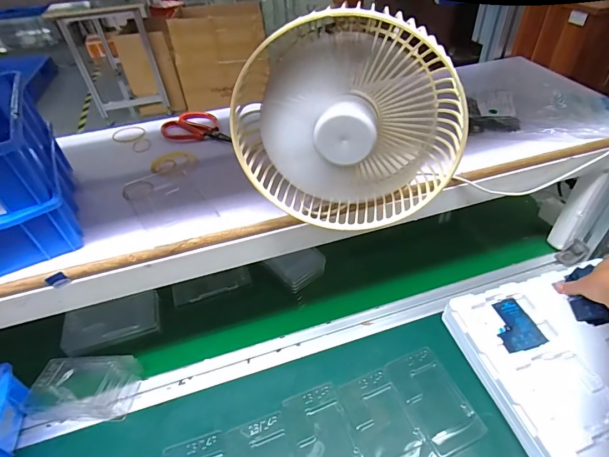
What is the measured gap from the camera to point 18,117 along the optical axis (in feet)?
1.117

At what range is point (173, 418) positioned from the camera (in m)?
0.469

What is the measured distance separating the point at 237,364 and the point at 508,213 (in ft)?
2.571

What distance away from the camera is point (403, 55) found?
0.996 feet

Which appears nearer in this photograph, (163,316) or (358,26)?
(358,26)

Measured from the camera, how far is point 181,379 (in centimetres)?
51.9

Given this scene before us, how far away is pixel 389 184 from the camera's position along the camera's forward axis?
0.389 m

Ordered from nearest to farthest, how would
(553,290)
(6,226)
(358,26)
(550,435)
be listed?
1. (358,26)
2. (6,226)
3. (550,435)
4. (553,290)

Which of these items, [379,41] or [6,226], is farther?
[6,226]

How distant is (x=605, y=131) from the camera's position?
1.517ft

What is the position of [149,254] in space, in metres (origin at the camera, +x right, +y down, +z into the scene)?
(-0.161, 0.028, 0.387)

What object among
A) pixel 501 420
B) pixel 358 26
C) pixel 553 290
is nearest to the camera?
pixel 358 26

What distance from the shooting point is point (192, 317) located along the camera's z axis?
24.03 inches

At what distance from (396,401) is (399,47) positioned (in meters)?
0.408

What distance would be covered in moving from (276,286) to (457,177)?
34.9cm

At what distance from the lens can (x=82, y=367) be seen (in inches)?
20.68

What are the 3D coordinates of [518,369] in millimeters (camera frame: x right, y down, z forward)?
(274, 181, 451)

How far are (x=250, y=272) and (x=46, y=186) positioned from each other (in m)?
0.341

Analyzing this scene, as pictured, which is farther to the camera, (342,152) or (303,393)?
(303,393)

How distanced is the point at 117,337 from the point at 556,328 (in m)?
0.635

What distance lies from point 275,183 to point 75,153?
13.61 inches

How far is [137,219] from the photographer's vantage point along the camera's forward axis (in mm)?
419

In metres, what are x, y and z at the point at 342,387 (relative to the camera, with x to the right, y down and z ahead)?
(0.052, 0.212, 0.480)
